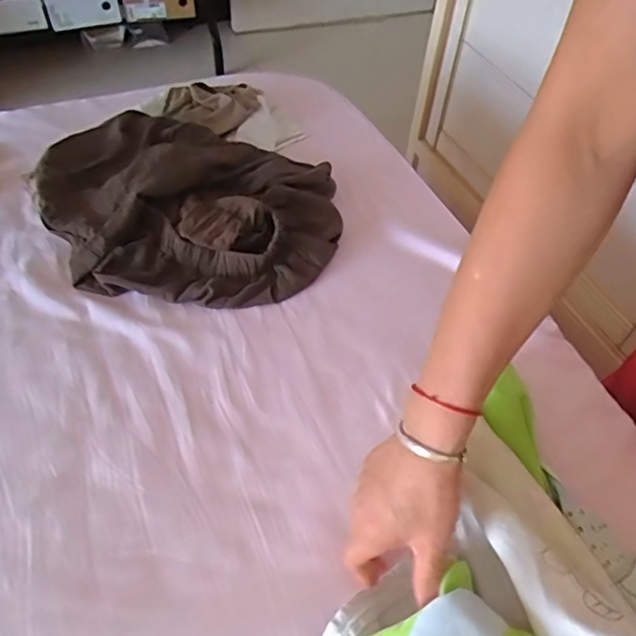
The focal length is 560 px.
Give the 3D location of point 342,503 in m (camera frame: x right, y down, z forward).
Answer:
(0.022, 0.166, 0.504)

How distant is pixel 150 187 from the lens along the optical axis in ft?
2.163

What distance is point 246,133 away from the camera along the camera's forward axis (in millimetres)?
797

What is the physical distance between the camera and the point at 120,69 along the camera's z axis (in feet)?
6.511

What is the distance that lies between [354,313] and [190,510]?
0.898 ft

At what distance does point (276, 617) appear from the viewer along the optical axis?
43.4 centimetres

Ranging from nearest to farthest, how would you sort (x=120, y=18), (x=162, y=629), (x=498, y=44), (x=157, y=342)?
(x=162, y=629) < (x=157, y=342) < (x=498, y=44) < (x=120, y=18)

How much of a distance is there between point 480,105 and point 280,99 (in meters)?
0.673

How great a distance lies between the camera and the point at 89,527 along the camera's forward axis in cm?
47.2

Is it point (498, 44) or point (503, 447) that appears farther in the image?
point (498, 44)

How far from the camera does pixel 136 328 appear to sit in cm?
59.7

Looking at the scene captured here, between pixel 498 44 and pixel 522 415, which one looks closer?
pixel 522 415

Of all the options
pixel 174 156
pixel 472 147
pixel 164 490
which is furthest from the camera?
pixel 472 147

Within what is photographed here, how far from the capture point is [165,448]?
20.44 inches

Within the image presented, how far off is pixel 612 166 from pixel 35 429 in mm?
517

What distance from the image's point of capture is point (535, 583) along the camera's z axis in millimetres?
364

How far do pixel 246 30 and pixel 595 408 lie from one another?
180.3 centimetres

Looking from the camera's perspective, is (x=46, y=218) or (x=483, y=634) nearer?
(x=483, y=634)

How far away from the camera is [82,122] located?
0.871 meters

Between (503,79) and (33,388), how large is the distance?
1.210 meters

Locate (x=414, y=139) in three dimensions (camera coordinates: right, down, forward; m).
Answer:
(0.256, -0.475, 1.492)

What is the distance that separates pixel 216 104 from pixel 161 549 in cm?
60.8

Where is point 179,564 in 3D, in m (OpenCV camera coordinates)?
(-0.113, 0.201, 0.457)
